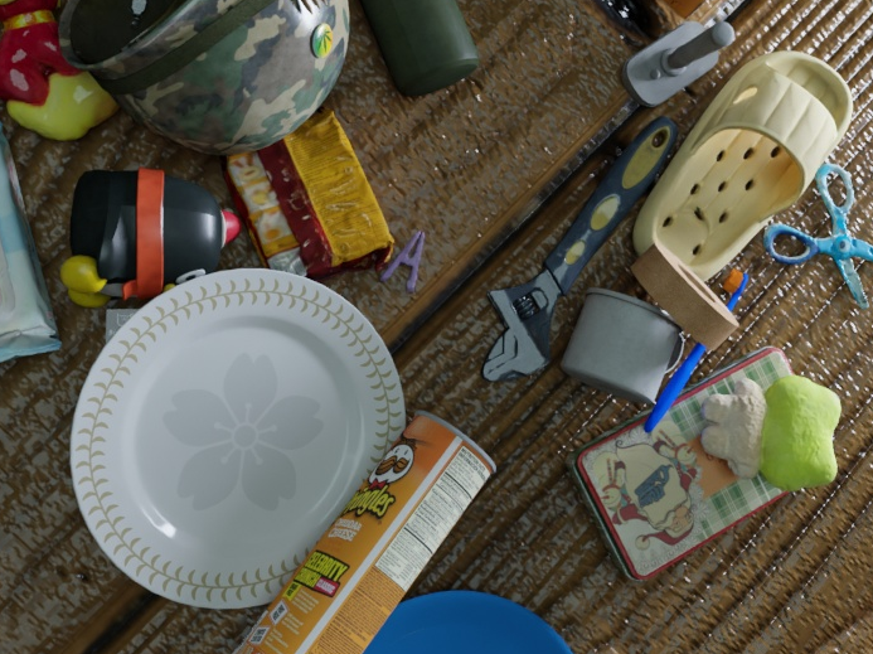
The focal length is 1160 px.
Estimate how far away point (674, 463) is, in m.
0.918
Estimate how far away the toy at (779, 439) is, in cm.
91.5
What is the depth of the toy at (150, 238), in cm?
82.9
